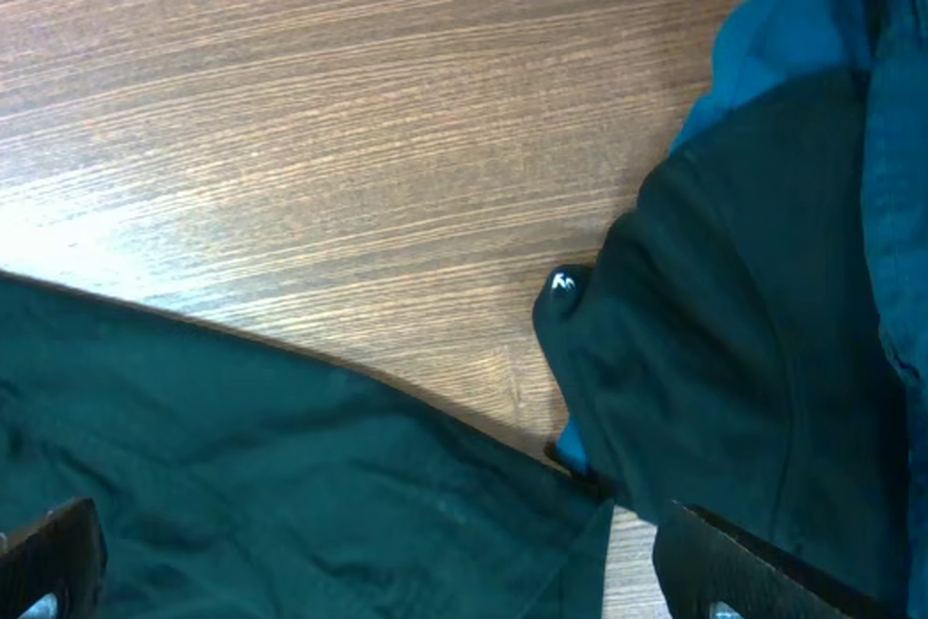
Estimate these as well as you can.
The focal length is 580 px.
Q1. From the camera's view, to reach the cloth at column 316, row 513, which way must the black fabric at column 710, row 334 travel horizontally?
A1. left

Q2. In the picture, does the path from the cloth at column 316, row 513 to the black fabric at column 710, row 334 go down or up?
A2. up

